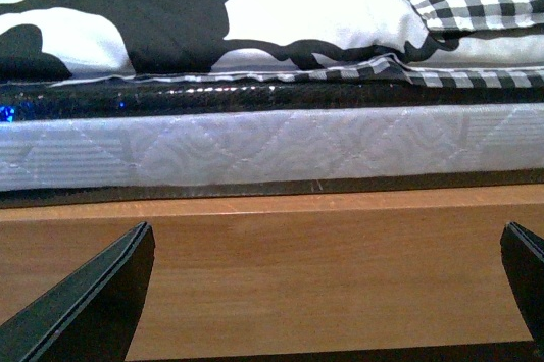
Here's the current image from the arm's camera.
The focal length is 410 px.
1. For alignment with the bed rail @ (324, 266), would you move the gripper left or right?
Right
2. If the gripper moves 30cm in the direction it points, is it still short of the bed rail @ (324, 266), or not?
Nope
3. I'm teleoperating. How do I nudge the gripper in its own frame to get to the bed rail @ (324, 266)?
1.7cm to the right, 16.8cm down, 15.0cm forward
